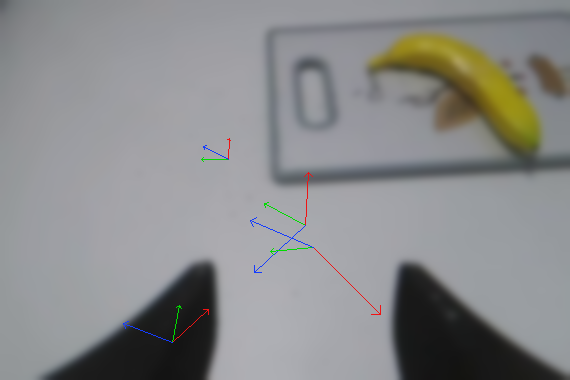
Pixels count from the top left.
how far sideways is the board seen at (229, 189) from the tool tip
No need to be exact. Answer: left 65 mm
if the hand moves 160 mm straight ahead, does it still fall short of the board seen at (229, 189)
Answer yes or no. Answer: yes
